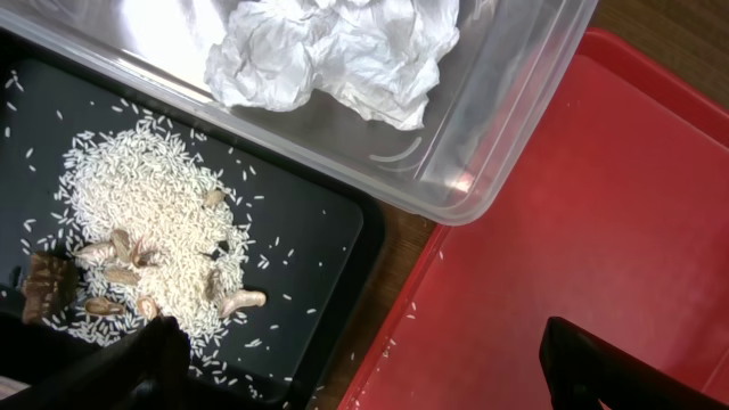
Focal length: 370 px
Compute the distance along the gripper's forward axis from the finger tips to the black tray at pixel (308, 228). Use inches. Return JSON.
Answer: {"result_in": 6.2}
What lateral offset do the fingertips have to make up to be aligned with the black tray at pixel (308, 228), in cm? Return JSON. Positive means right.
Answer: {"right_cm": -4.0}
